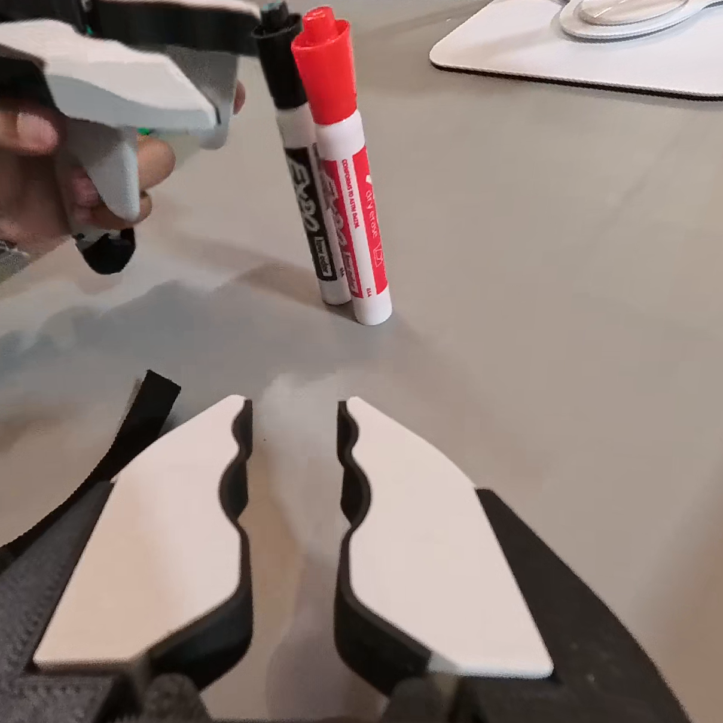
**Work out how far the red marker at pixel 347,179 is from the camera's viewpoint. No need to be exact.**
I'd say 19 cm.

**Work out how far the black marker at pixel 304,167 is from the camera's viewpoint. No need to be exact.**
I'd say 20 cm.

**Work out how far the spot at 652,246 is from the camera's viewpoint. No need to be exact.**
I'd say 25 cm.

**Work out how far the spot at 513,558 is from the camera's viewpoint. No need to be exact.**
I'd say 8 cm.

